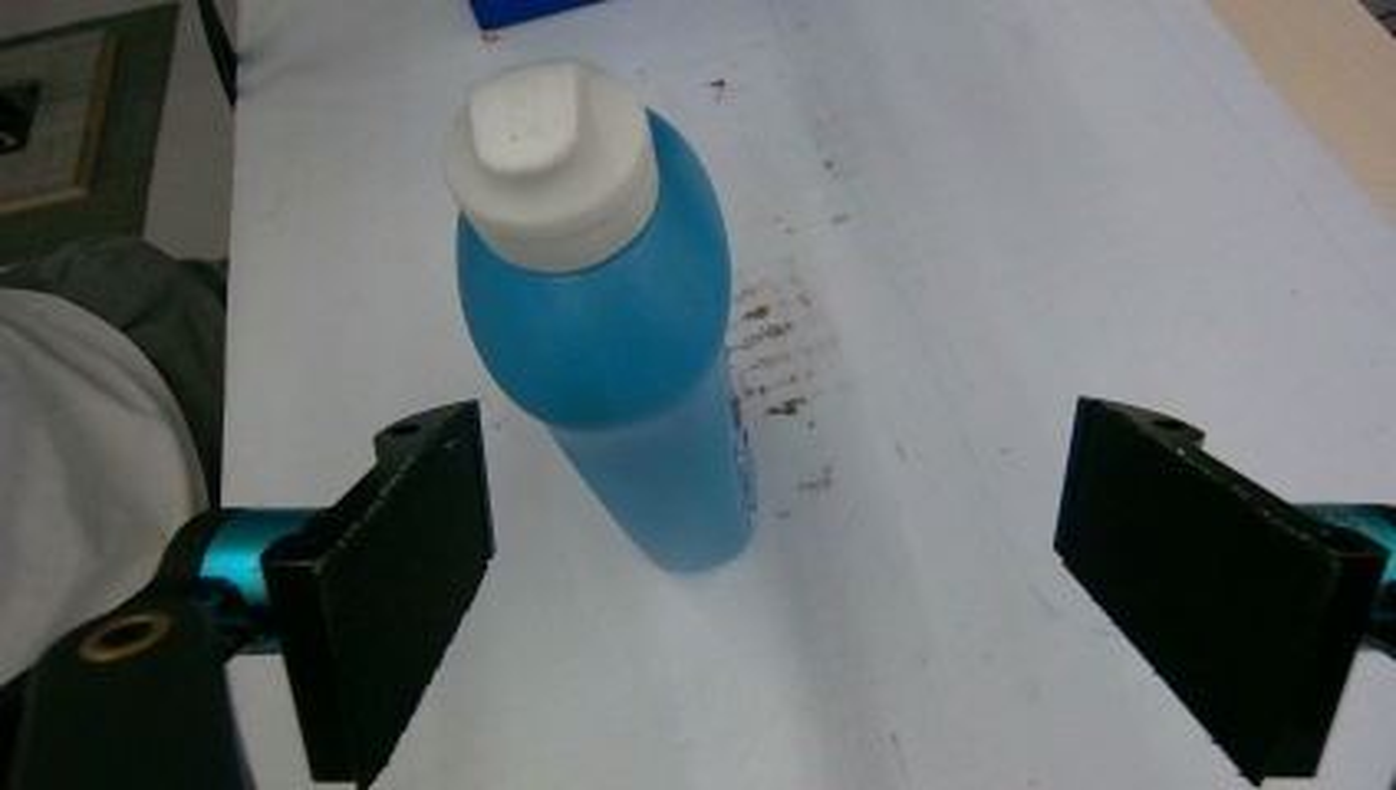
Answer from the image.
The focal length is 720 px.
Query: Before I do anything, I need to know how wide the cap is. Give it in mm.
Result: It's about 30 mm across.
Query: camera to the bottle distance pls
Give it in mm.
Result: Maybe 113 mm.
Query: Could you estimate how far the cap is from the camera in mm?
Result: Maybe 98 mm.
